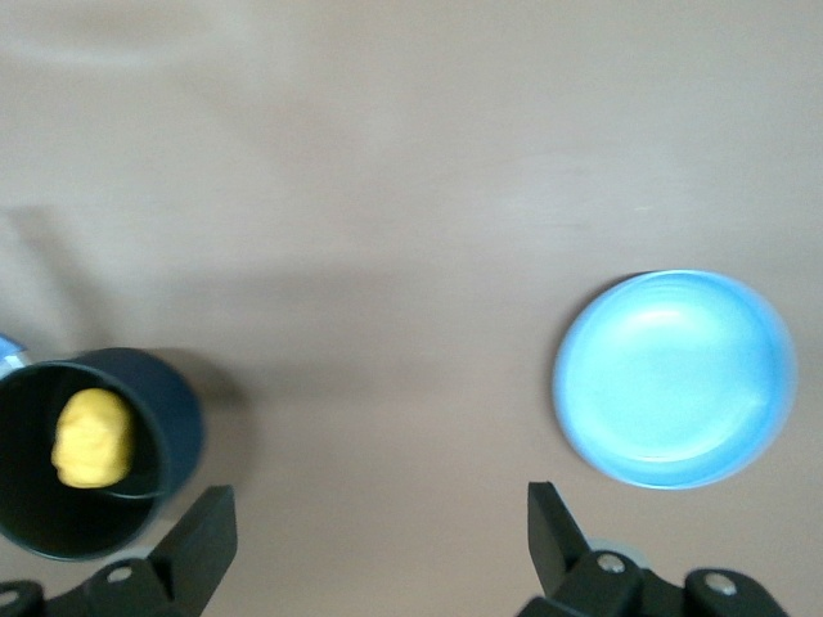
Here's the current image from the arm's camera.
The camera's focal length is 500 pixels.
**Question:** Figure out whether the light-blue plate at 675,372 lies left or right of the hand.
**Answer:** right

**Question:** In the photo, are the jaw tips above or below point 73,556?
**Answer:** above

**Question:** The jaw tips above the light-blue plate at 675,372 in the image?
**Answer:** no

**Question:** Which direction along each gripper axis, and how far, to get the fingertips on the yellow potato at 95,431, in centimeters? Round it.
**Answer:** 25 cm to the left / 7 cm down / 25 cm forward

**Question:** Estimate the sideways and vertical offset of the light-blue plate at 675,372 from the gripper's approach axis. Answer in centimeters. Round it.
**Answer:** 25 cm to the right / 3 cm down

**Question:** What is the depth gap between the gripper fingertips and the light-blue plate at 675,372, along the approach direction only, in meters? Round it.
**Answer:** approximately 0.28 m

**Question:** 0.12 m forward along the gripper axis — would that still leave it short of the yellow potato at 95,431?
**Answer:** yes

